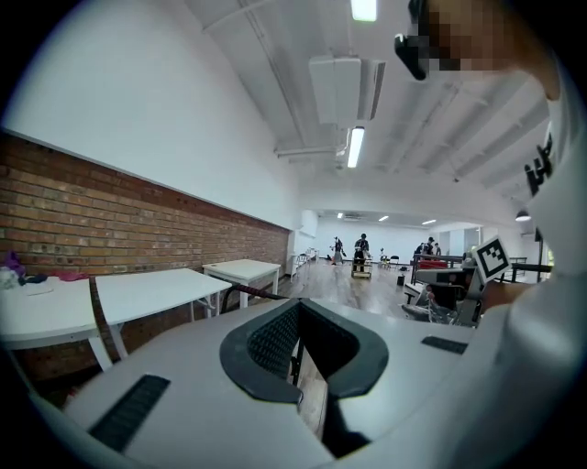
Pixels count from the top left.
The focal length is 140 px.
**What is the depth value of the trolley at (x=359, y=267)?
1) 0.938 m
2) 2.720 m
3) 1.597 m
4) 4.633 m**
4)

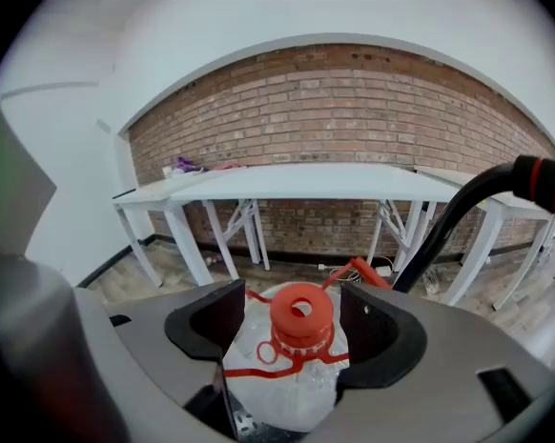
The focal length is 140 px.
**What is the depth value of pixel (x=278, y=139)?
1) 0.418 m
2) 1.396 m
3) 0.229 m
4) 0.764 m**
4)

